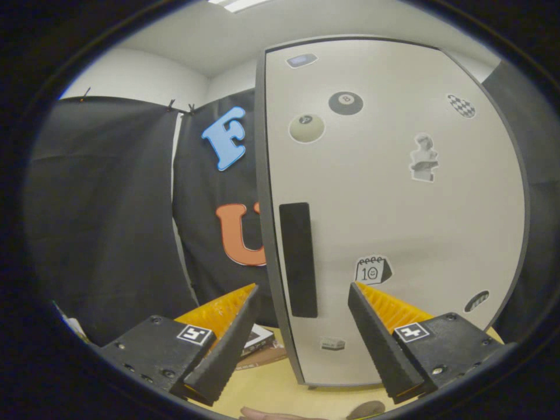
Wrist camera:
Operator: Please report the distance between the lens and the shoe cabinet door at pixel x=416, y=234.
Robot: Around 15.9 centimetres.
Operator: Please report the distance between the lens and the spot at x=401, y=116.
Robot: Around 15.8 centimetres.
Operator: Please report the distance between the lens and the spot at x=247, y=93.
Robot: Around 84.6 centimetres.
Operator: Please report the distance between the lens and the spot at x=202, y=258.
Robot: Around 93.7 centimetres.
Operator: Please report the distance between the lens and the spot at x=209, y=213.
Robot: Around 92.5 centimetres.
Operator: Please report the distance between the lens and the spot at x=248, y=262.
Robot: Around 85.6 centimetres.
